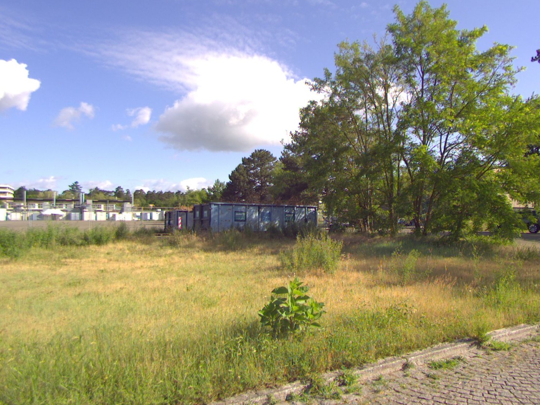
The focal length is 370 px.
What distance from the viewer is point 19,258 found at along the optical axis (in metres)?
11.1

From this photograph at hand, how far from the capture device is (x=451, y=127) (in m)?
14.2

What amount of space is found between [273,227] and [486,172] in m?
9.54

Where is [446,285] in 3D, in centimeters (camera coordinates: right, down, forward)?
(384, 172, 790)

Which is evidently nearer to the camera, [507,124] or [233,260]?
[233,260]

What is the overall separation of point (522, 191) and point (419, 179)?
14.1 feet

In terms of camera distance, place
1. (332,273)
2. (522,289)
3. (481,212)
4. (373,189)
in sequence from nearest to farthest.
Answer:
1. (522,289)
2. (332,273)
3. (481,212)
4. (373,189)

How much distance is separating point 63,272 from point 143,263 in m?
2.08

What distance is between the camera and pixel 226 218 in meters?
18.8

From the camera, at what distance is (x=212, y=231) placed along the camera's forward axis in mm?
16773

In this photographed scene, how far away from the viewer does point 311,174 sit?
18027 millimetres

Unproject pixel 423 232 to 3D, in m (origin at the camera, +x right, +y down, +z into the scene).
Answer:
(6.94, 1.31, 16.60)

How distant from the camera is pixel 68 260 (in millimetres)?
11331

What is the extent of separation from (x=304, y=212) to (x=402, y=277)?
1308cm

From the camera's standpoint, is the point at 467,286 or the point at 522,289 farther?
the point at 467,286

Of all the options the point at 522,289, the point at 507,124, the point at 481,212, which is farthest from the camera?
the point at 481,212

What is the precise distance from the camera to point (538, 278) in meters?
7.72

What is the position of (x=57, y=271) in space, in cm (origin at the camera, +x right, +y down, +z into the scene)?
(-514, 161, 920)

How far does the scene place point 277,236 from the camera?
690 inches

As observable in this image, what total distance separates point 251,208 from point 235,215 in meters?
0.97

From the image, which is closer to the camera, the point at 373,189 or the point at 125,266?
the point at 125,266

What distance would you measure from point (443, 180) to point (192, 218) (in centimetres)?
1247

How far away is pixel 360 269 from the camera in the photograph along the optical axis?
30.4 ft
